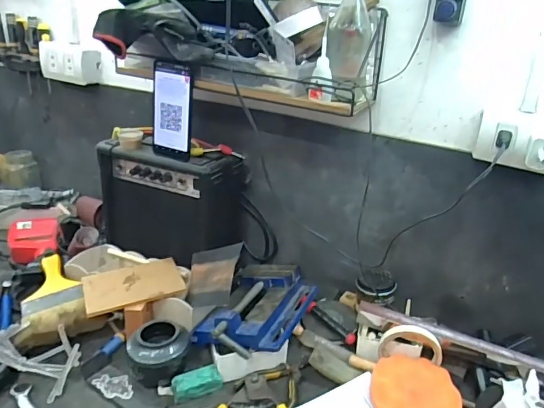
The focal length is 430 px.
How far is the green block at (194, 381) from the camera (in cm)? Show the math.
Edge pixels: (172, 391), (220, 375)
Actual span across the line of sight ≈ 7.3 cm
Span in the image = √((220 - 172)² + (391 - 375)²) = 51 px
Depth = focal length × actual span / span in the image = 430 × 7.3 / 51 = 61.5 cm
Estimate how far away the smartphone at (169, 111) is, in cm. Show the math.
Edge pixels: (173, 63), (171, 157)
Actual span across the line of sight ≈ 15.7 cm
Span in the image = √((173 - 171)² + (157 - 63)²) = 94 px
Depth = focal length × actual span / span in the image = 430 × 15.7 / 94 = 71.8 cm
